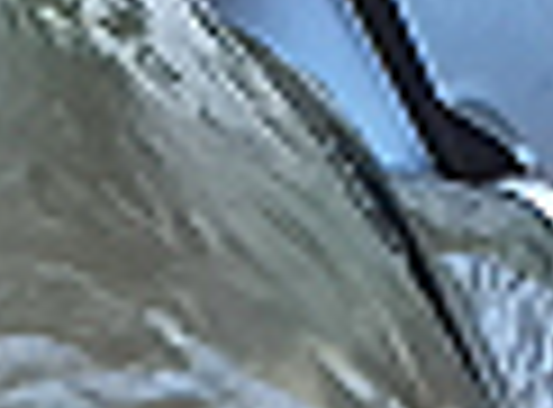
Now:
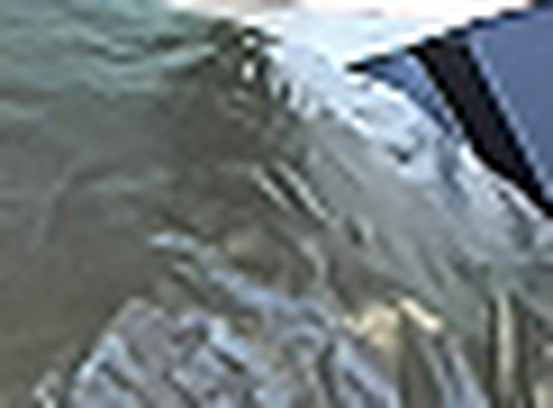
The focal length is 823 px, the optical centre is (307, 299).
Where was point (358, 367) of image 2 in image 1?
out of view
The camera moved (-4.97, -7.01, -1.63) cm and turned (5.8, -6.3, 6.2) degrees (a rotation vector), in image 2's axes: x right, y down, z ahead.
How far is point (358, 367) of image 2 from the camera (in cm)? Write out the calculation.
Same point in image 1: out of view, so can't triangulate
Estimated depth: about 14.1 cm
